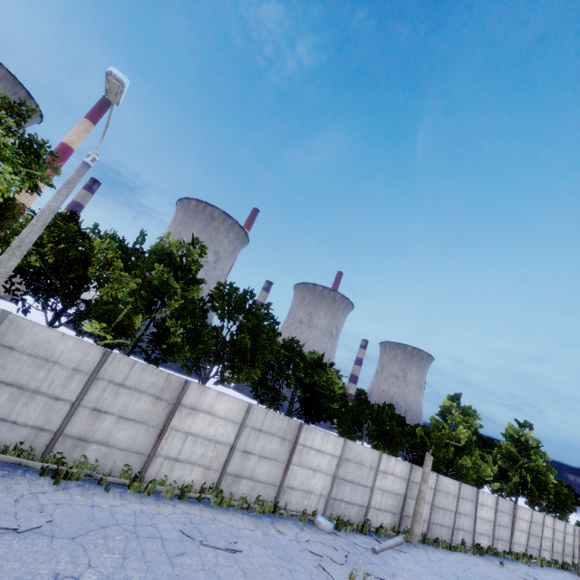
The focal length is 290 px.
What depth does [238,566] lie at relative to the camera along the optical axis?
26.2 feet

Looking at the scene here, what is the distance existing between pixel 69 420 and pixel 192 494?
5.07 m

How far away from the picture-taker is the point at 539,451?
30328 mm

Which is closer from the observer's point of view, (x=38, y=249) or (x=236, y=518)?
(x=236, y=518)

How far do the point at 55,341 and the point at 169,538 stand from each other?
6.82 metres

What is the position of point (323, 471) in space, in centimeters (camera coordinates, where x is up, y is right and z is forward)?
(-906, 169, 1445)

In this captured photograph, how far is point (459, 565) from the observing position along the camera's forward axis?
15.6 metres

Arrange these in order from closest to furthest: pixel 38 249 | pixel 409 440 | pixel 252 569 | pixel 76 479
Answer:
pixel 252 569 → pixel 76 479 → pixel 38 249 → pixel 409 440

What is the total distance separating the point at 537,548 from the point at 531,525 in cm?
254

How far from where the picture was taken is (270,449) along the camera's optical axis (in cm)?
1307

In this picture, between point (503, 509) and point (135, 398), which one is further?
point (503, 509)

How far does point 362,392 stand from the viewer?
77.0 ft

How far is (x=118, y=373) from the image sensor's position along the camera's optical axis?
1016 cm

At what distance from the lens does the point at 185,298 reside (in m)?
14.7

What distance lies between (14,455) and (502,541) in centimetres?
3197

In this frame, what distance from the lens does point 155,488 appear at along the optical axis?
32.3 feet

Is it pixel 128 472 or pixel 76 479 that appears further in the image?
pixel 128 472

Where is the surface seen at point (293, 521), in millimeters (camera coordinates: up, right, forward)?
(-9918, 136, 12422)

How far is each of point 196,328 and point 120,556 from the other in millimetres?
8967

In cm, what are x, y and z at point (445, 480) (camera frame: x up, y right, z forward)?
(-1284, 1046, 1952)

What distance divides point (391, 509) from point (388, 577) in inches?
251

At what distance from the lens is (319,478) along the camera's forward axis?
46.9 ft

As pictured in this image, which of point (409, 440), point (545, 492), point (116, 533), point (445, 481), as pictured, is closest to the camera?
point (116, 533)
